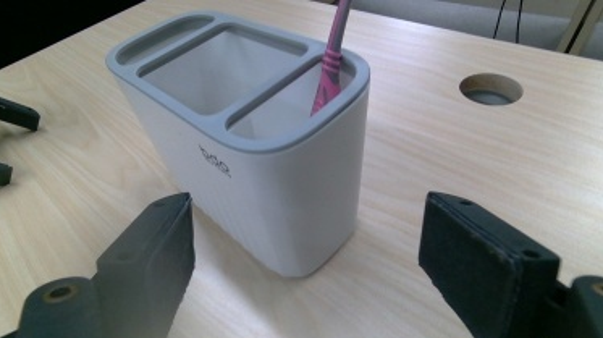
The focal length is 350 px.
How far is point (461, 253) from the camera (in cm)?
8.2
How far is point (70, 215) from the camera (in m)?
0.285
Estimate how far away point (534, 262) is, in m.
0.065
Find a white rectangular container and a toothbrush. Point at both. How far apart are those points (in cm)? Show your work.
White rectangular container: at (215, 73), depth ≈ 24.4 cm
Toothbrush: at (330, 80), depth ≈ 16.0 cm
Difference across the image ≈ 7.4 cm
Depth difference = 24.4 - 16.0 = 8.4 cm
Straight-line distance = √(difference across the image² + depth difference²) = √(7.4² + 8.4²) = 11.2 cm
